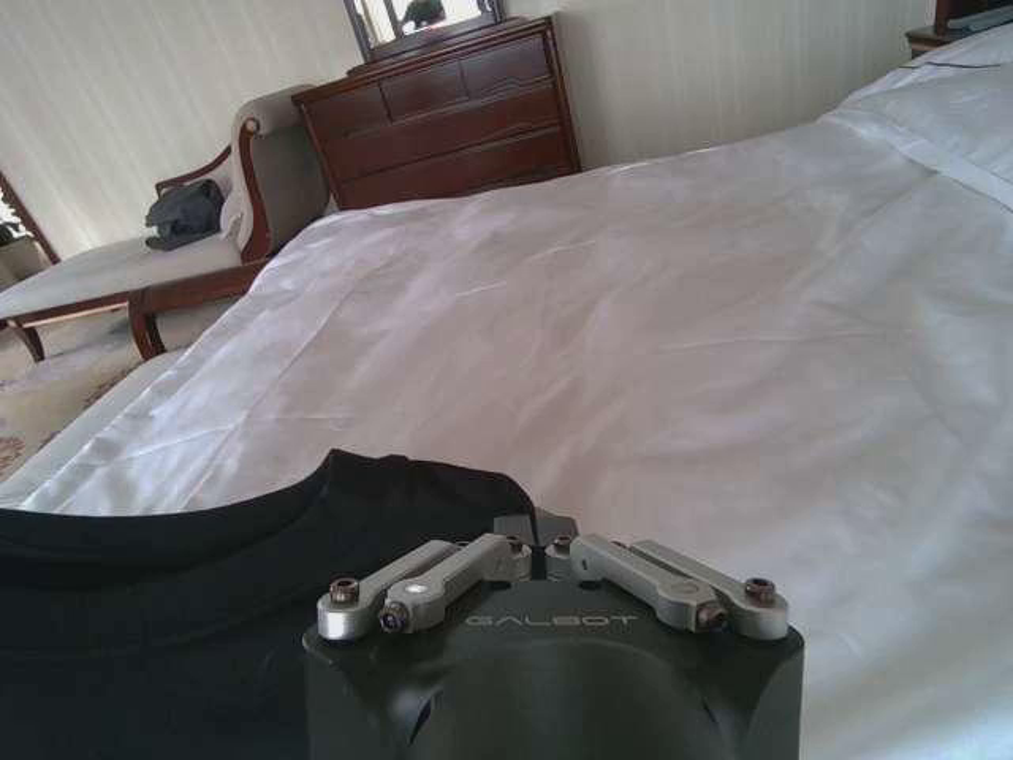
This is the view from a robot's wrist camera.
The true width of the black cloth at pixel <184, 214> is 38.6 centimetres.
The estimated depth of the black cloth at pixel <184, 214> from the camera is 300.2 centimetres.
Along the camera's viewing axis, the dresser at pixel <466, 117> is 264.9 centimetres out.
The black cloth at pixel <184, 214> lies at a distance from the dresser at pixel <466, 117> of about 147.0 centimetres.
